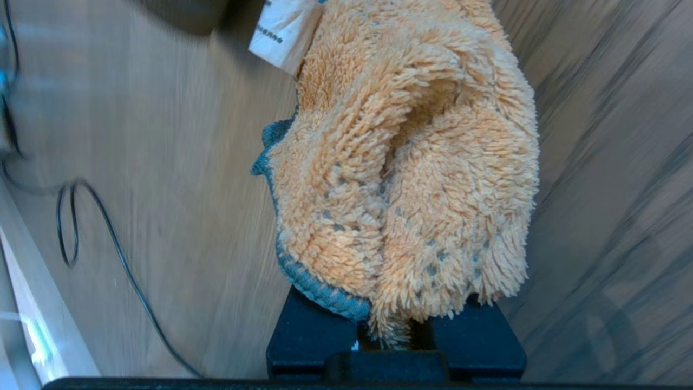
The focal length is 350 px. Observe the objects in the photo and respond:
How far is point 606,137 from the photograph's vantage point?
0.427ft

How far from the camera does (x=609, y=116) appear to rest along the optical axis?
5.04 inches

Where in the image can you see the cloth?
(412, 163)

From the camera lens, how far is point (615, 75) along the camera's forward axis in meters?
0.124
